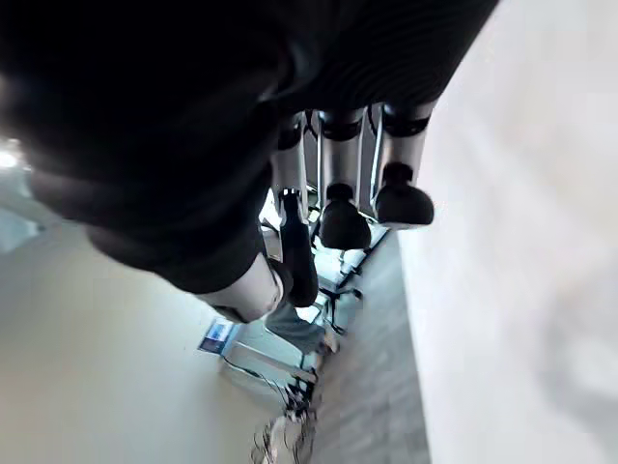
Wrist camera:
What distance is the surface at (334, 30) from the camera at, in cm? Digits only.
7.0
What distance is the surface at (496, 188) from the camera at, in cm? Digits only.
31.3
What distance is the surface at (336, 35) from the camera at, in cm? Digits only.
7.3
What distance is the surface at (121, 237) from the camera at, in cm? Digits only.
7.9
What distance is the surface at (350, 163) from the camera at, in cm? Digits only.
15.6
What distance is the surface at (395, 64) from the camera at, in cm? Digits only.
8.3
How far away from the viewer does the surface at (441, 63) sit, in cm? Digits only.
8.1
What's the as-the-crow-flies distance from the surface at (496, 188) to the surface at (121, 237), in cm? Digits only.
34.8
